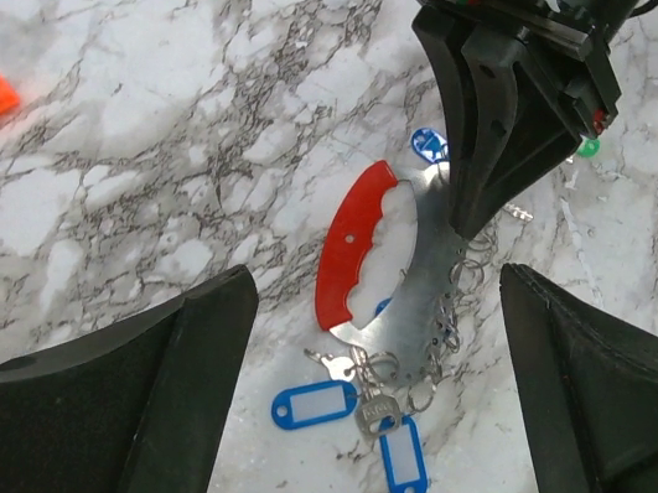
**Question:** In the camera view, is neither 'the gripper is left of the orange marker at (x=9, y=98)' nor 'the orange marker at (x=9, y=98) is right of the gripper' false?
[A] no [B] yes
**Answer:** A

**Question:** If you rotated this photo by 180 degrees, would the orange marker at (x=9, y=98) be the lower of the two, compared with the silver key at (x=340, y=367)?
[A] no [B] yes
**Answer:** B

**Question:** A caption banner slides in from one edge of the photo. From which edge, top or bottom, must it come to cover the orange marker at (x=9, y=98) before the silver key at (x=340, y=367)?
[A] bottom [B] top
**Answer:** B

